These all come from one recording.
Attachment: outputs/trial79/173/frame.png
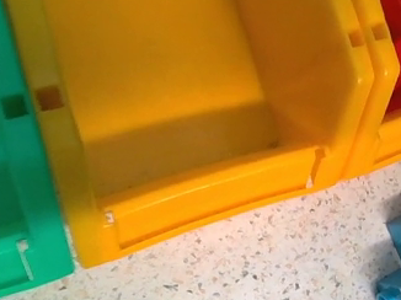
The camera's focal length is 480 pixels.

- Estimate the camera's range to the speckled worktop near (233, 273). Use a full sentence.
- The speckled worktop near (233, 273) lies at roughly 23.5cm from the camera.
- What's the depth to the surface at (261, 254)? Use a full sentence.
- Looking through the camera, the surface at (261, 254) is about 24.0cm away.
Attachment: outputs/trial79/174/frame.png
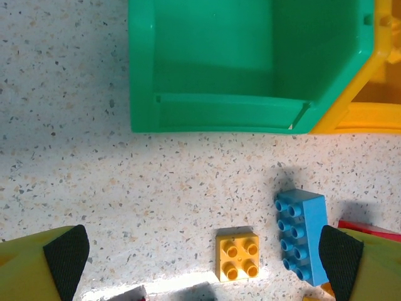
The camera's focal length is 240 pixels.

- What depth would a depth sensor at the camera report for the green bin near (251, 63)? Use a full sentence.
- The depth of the green bin near (251, 63) is 18.9cm.
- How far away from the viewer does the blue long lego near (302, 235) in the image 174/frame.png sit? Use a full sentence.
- The blue long lego near (302, 235) in the image 174/frame.png lies at roughly 17.3cm from the camera.
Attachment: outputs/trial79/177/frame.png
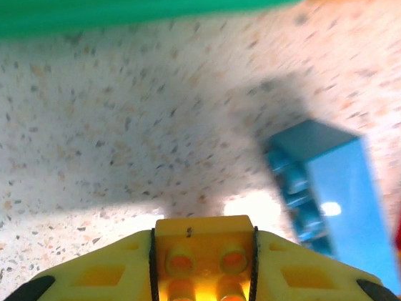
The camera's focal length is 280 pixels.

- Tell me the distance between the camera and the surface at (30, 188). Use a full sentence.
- Measured from the camera, the surface at (30, 188) is 10.8cm away.
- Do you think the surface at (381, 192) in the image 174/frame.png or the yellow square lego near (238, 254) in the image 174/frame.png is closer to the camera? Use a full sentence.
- Measured from the camera, the closer of the surface at (381, 192) in the image 174/frame.png and the yellow square lego near (238, 254) in the image 174/frame.png is the yellow square lego near (238, 254) in the image 174/frame.png.
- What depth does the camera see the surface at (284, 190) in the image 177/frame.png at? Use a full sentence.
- The image puts the surface at (284, 190) in the image 177/frame.png at a depth of 11.2cm.
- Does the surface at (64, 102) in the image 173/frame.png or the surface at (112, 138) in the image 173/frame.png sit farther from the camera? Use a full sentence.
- Comparing the surface at (112, 138) in the image 173/frame.png and the surface at (64, 102) in the image 173/frame.png, the more distant object is the surface at (112, 138) in the image 173/frame.png.
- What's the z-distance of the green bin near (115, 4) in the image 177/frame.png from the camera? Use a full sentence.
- The z-distance from the camera to the green bin near (115, 4) in the image 177/frame.png is 6.3cm.
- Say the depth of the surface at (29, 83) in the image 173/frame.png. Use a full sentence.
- The distance between the camera and the surface at (29, 83) in the image 173/frame.png comes out to 14.5cm.
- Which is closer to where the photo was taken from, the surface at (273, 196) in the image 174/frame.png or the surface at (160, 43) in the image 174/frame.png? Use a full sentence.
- For the surface at (273, 196) in the image 174/frame.png versus the surface at (160, 43) in the image 174/frame.png, closer to the camera is the surface at (160, 43) in the image 174/frame.png.
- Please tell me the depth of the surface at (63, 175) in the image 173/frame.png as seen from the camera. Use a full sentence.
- In camera coordinates, the surface at (63, 175) in the image 173/frame.png has a depth of 15.0cm.
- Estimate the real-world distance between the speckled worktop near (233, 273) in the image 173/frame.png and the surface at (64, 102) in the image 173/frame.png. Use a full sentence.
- The 3D distance between the speckled worktop near (233, 273) in the image 173/frame.png and the surface at (64, 102) in the image 173/frame.png comes to 12.8cm.
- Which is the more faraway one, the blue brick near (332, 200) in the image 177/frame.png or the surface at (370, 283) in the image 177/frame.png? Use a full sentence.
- Of the blue brick near (332, 200) in the image 177/frame.png and the surface at (370, 283) in the image 177/frame.png, the more remote from the camera is the blue brick near (332, 200) in the image 177/frame.png.
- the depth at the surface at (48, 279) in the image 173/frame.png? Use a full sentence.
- From the lens, the surface at (48, 279) in the image 173/frame.png is about 18.3cm away.
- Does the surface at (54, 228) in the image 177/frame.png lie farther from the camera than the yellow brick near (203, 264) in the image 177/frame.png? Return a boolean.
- true
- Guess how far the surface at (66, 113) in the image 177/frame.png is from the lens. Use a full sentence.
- The estimated depth of the surface at (66, 113) in the image 177/frame.png from the camera is 10.2cm.
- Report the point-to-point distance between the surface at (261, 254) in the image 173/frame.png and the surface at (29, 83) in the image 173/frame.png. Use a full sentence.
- The Euclidean distance from the surface at (261, 254) in the image 173/frame.png to the surface at (29, 83) in the image 173/frame.png measures 14.3cm.
